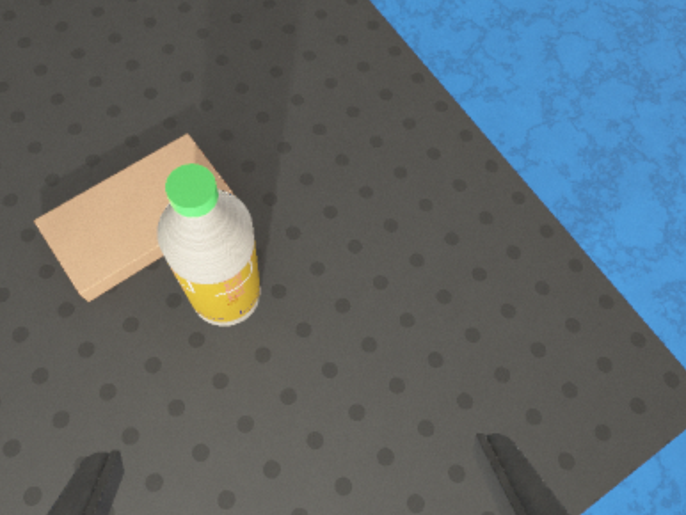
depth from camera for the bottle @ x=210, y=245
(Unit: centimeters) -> 34.2 centimeters.
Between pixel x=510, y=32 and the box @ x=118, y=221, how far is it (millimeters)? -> 1718 millimeters.
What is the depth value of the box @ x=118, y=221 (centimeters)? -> 49.3 centimeters.
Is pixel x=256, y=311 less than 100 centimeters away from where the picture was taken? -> Yes.
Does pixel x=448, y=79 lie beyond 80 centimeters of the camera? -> Yes.
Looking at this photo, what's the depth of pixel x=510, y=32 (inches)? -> 72.8 inches.
